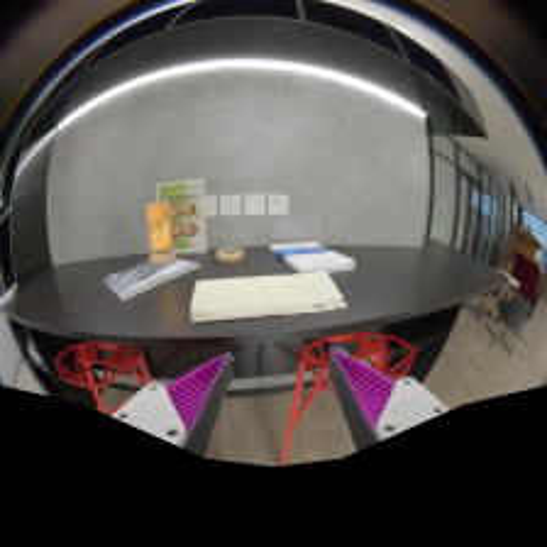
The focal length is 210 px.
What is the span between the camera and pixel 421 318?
1.167 metres

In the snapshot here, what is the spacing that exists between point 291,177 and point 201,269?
0.549m

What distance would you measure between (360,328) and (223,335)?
0.974ft

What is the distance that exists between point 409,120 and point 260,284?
4.336 ft

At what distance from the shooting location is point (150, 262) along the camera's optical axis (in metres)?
0.728

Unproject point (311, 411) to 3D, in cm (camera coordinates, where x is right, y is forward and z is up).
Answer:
(24.7, 117.7, -91.3)

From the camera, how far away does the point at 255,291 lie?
0.523 meters

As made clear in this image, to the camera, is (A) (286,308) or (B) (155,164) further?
(B) (155,164)

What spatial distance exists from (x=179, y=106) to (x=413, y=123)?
1323 mm

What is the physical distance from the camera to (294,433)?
1.016m

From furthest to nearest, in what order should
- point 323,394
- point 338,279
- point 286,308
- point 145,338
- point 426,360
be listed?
point 323,394 > point 426,360 > point 338,279 > point 286,308 > point 145,338

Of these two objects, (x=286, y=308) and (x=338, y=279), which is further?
(x=338, y=279)

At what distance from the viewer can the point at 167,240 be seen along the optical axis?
698 mm

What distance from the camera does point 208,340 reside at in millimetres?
384

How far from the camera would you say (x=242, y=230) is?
35.94 inches

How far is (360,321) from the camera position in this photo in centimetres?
43.4

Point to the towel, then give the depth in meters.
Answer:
[267,296], 0.497 meters

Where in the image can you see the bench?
[74, 299]

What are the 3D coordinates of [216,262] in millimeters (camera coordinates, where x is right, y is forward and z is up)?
(-209, 755, 38)
